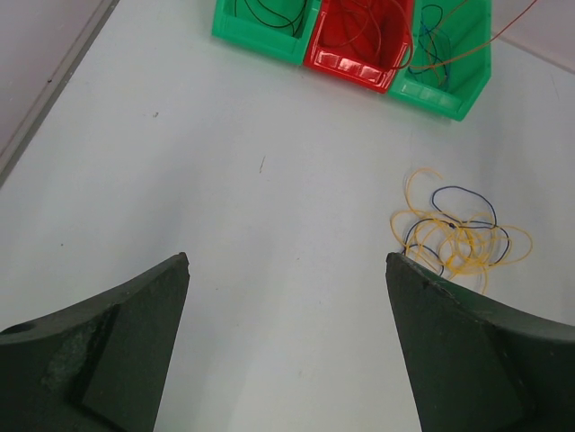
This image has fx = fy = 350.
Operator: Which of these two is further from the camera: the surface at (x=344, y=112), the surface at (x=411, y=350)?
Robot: surface at (x=344, y=112)
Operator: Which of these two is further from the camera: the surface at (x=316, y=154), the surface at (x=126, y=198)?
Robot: surface at (x=316, y=154)
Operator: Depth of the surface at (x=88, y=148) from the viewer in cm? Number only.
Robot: 38.9
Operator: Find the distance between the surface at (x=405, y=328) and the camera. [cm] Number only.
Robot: 12.5
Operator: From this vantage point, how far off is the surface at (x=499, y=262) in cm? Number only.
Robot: 47.6
